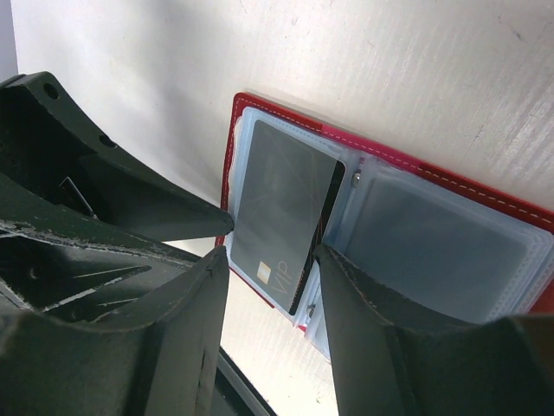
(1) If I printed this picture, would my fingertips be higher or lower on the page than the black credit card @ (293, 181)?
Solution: lower
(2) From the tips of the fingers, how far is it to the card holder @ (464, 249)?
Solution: about 74 mm
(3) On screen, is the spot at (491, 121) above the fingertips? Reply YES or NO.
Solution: YES
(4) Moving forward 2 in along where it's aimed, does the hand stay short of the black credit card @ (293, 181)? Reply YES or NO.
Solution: NO
